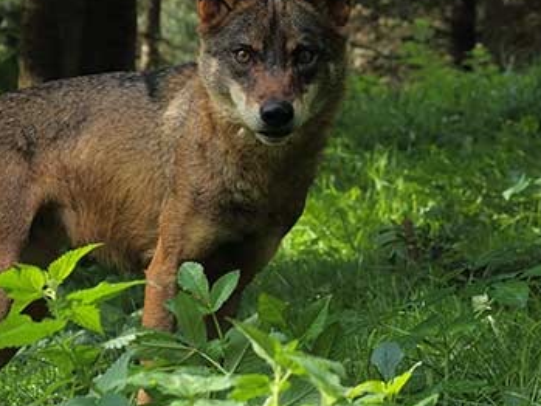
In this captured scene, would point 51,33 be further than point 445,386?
Yes

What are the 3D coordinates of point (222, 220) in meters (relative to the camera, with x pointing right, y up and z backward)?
(-0.19, -0.07, -4.19)

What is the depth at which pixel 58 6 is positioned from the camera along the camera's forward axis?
7266 mm

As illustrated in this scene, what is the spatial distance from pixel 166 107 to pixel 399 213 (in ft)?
10.2

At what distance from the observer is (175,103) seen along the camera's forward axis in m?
4.60

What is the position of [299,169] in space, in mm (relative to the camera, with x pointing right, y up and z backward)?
(123, 139, -4362)

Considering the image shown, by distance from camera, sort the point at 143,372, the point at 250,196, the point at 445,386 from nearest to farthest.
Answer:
1. the point at 143,372
2. the point at 445,386
3. the point at 250,196

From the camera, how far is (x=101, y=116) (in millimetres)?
4591

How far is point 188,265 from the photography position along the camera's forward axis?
2794 mm

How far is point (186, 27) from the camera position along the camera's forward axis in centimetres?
2238

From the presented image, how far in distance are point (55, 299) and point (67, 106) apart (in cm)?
214

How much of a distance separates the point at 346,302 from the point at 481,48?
7694 mm

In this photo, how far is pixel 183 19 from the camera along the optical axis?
22.5 m

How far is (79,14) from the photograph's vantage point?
737cm

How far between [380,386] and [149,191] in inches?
81.4

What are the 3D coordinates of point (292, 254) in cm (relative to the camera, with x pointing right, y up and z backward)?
(14, -34, -688)

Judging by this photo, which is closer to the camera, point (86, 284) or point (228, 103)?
point (228, 103)

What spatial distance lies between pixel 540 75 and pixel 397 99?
4.74 ft

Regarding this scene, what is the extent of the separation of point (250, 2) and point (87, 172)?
1003mm

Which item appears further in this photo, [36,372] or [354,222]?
[354,222]

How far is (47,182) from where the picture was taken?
4.37m

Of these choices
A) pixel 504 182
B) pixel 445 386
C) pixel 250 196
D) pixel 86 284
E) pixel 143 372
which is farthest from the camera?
pixel 504 182

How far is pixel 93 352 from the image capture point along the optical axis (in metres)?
2.70
